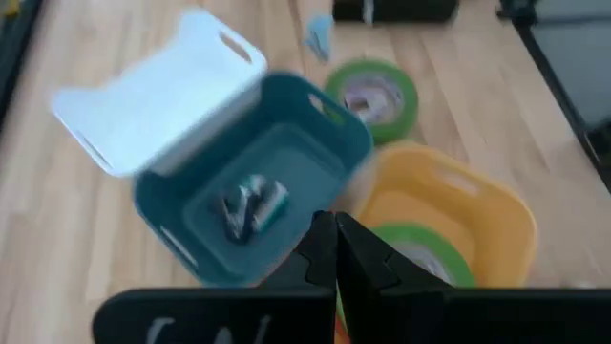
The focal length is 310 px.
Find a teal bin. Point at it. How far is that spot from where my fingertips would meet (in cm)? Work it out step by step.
Where the fingertips would meet: at (336, 229), depth ≈ 11.0 cm
Teal bin: at (293, 144), depth ≈ 37.7 cm
Ahead = object depth − fingertip depth = 37.7 − 11.0 = 26.7 cm
Right of the fingertips ≈ -2.8 cm
Down from the fingertips ≈ -5.6 cm
Distance = √(ahead² + right² + down²) = √(26.7² + (-2.8)² + (-5.6)²) = 27.4 cm
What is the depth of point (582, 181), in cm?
36.9
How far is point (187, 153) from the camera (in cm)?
31.1
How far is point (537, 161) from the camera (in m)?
0.378
